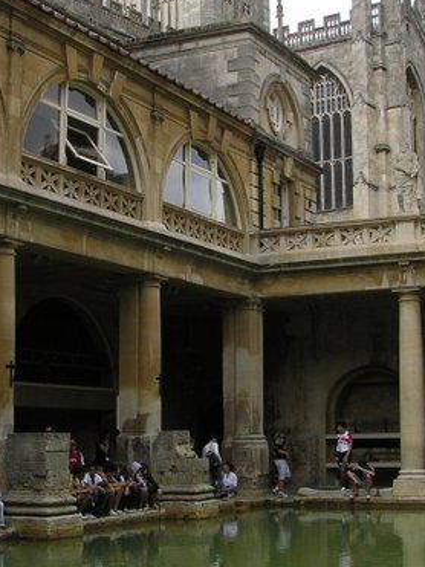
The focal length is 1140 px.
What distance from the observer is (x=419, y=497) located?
23103mm

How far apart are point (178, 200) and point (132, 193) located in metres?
2.43

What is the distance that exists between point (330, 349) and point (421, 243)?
571cm

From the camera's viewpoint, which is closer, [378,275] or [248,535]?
[248,535]

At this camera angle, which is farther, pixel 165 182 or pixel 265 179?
pixel 265 179

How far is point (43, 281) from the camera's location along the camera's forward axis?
24.6 m

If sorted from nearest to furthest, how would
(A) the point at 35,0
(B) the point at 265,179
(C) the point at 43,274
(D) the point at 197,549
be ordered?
1. (D) the point at 197,549
2. (A) the point at 35,0
3. (C) the point at 43,274
4. (B) the point at 265,179

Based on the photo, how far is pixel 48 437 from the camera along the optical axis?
1716cm

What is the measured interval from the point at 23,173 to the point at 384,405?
548 inches

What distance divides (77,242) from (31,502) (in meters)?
5.35

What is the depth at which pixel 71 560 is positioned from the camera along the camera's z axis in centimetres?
1410

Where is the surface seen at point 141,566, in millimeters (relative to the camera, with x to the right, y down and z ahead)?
(-830, 3296, 13439)

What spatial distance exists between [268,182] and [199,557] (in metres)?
15.9

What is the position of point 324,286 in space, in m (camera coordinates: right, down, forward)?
(2.59, 0.07, 26.39)

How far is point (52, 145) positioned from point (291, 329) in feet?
38.2

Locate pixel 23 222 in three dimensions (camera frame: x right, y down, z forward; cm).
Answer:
(-316, -102, 1908)

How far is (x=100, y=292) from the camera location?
27517 millimetres

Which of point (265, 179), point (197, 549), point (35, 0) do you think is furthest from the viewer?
point (265, 179)

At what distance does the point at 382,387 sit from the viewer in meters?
30.0

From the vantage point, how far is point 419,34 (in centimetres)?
7816

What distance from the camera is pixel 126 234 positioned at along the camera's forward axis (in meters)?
21.7

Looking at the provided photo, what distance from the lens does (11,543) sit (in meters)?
16.1

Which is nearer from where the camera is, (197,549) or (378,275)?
(197,549)
